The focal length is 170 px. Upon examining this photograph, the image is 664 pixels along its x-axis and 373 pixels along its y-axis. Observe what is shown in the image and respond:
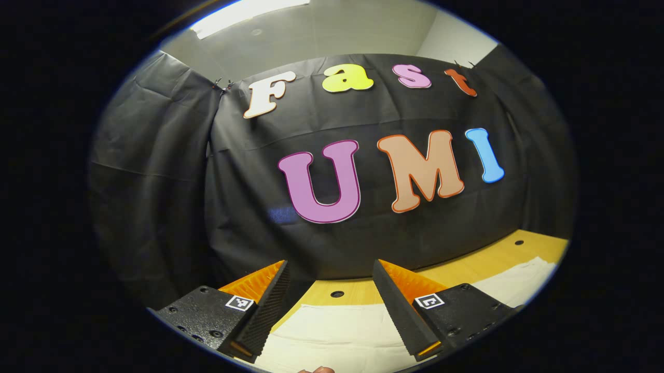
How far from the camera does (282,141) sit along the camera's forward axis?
24.36 inches

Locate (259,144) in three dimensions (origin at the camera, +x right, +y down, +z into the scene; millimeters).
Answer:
(-309, -223, 635)

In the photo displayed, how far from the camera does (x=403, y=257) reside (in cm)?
57.7

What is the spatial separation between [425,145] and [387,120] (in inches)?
7.25

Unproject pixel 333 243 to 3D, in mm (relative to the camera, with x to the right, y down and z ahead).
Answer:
(6, 236, 615)

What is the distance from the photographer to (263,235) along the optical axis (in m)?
0.646

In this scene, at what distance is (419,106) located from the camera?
544 millimetres

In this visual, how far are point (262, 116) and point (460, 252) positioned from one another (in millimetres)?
1133

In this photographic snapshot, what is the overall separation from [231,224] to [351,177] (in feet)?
1.874

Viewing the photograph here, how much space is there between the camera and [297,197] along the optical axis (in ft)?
2.022

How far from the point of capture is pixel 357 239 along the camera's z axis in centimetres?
59.9

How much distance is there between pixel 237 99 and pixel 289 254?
927 millimetres

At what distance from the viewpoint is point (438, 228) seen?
0.551 meters

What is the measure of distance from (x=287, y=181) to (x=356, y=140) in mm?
312

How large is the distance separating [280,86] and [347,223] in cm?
77.6

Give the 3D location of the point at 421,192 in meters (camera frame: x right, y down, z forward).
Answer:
(0.338, 0.011, 0.561)

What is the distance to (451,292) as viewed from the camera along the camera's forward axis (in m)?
0.055

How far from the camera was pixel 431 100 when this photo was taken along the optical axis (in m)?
0.539
